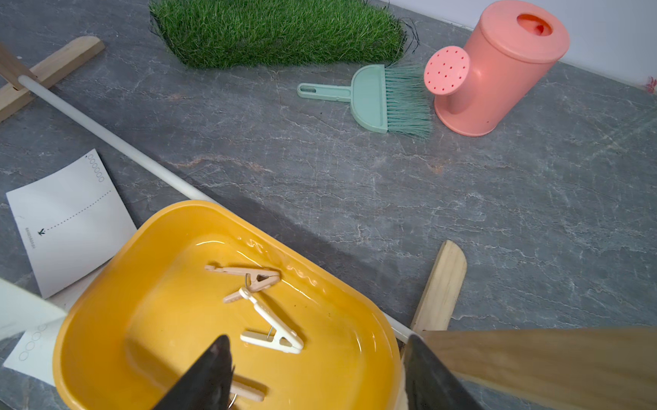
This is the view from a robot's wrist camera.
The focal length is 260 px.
the spot at (580, 140) depth from viewpoint ... 39.8 cm
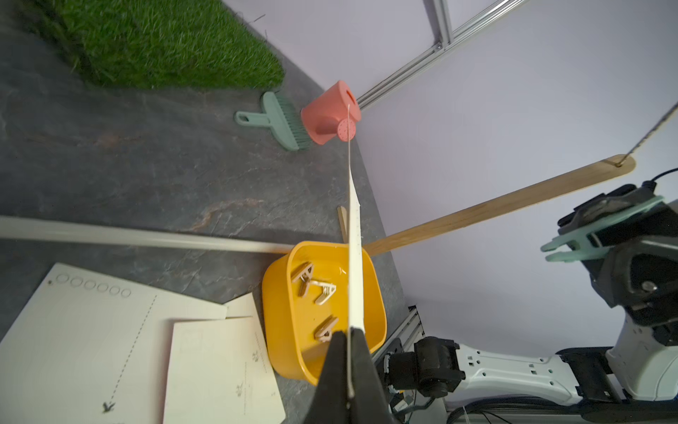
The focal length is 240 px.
the spot at (545, 222) depth from viewpoint ... 64.1 cm
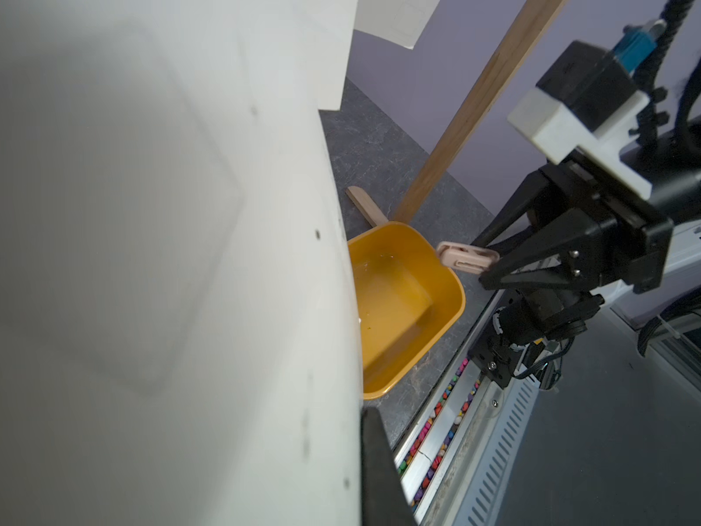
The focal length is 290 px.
the spot at (614, 111) depth from viewpoint ... 14.0 cm
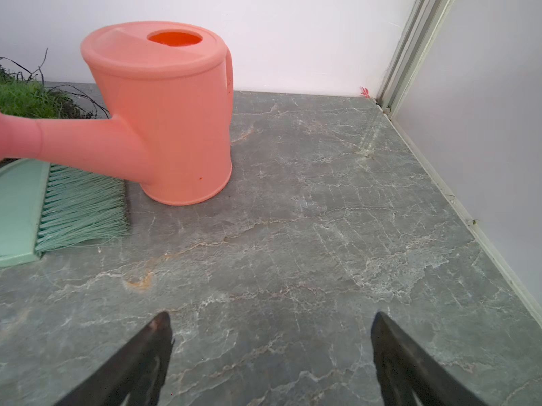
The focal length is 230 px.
the spot at (317, 343) depth from viewpoint ... 15.8 cm
